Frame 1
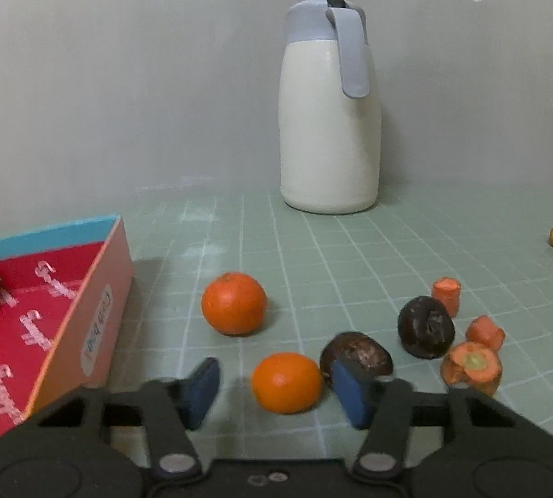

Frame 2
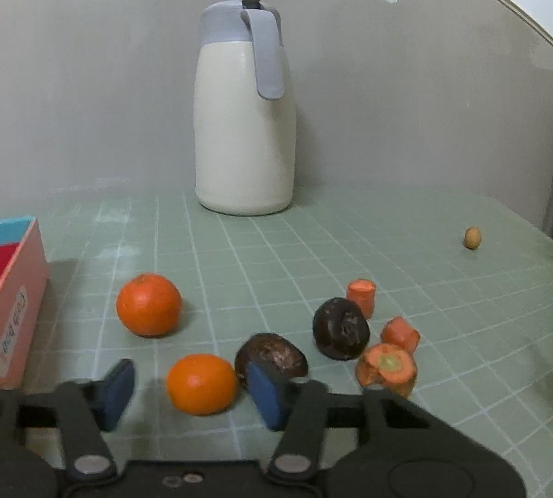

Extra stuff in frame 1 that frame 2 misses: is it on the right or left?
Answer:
left
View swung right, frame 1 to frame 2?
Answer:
yes
